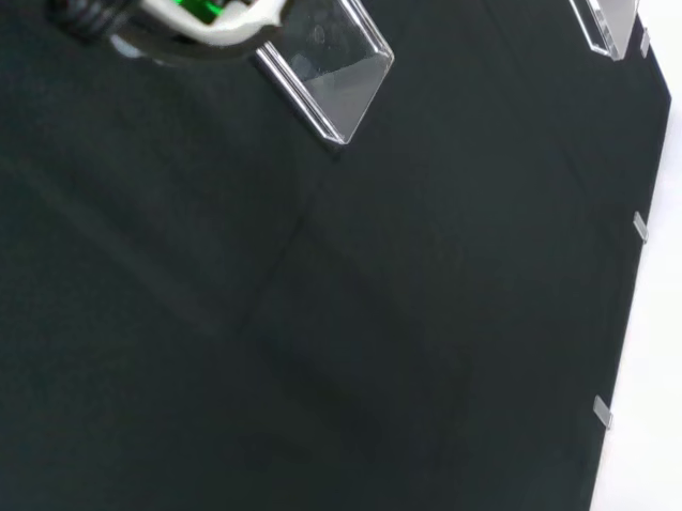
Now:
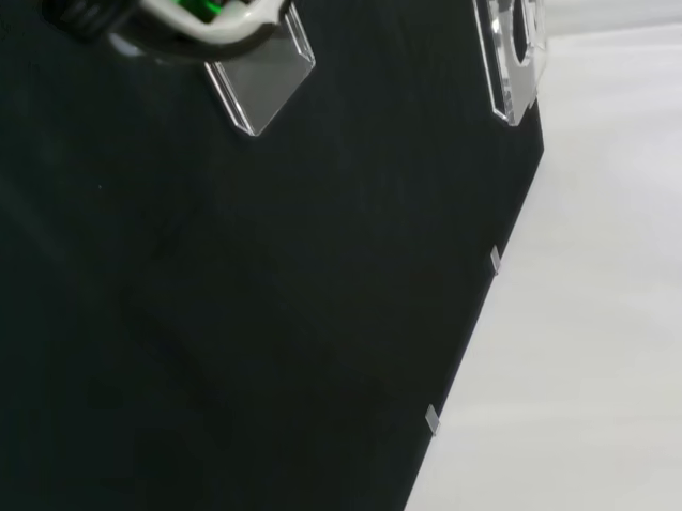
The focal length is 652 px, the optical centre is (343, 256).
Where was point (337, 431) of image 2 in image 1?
[496, 437]
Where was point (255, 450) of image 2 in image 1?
[409, 467]
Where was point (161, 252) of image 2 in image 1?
[272, 277]
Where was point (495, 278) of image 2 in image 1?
[644, 247]
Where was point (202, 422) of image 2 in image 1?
[348, 444]
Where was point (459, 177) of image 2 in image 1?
[579, 146]
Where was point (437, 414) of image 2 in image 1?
[607, 405]
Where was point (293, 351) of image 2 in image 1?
[430, 358]
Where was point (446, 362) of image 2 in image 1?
[606, 348]
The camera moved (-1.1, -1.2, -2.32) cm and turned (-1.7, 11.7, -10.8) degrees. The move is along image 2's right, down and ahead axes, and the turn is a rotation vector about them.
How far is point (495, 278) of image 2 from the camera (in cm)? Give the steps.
In image 1: (644, 247)
Lens distortion: small
Without the rotation = (644, 247) rotated by (1.7, -11.7, 10.8) degrees = (494, 270)
Parallax in y = 270 − 278 = -8 px, too small to triangulate
Estimated depth ≈ 93.5 cm
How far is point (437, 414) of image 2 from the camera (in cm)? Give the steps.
In image 1: (607, 405)
Lens distortion: small
Without the rotation = (607, 405) rotated by (1.7, -11.7, 10.8) degrees = (433, 409)
Parallax in y = 409 − 414 = -5 px, too small to triangulate
Estimated depth ≈ 81.0 cm
